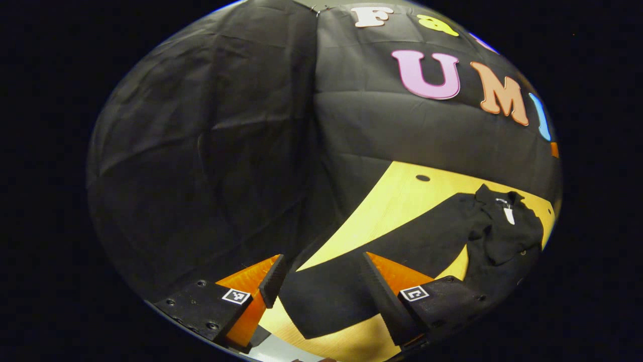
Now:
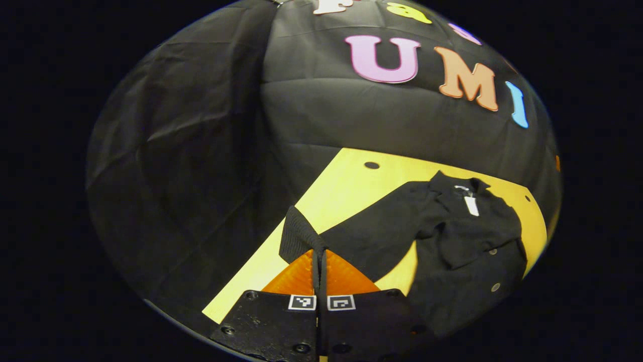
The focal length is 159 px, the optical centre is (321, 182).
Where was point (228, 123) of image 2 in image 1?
[289, 126]
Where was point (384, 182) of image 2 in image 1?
[435, 193]
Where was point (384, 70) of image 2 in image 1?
[430, 86]
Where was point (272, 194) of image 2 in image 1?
[319, 201]
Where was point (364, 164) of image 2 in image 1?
[416, 176]
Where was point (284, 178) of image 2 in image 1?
[332, 187]
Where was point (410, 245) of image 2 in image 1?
[462, 245]
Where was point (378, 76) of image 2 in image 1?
[426, 92]
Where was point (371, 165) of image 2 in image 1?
[422, 177]
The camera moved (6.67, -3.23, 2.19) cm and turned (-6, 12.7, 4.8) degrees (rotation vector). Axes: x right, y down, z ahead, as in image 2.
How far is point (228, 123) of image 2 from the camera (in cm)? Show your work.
Same point in image 1: (289, 126)
Lens distortion: too large to triangulate
Depth by eye ≈ 41.9 cm
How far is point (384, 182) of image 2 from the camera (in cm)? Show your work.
Same point in image 1: (435, 193)
Lens distortion: too large to triangulate
Depth by eye ≈ 39.9 cm
